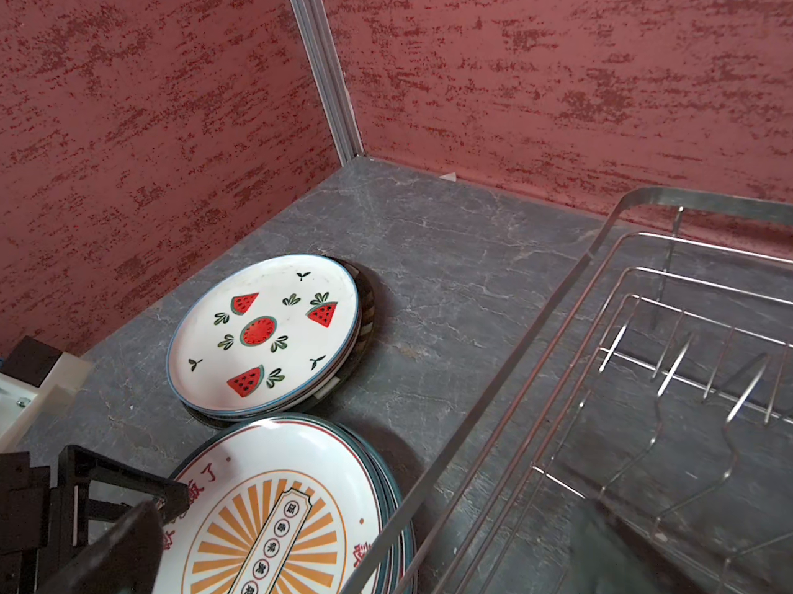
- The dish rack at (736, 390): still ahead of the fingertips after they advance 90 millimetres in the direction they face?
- Yep
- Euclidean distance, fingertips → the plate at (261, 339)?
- 357 millimetres
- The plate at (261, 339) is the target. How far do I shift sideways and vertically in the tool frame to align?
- 98 millimetres left / 153 millimetres down
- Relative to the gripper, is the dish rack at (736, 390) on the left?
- Nope
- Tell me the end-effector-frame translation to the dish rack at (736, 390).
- 274 millimetres right / 109 millimetres down / 173 millimetres forward
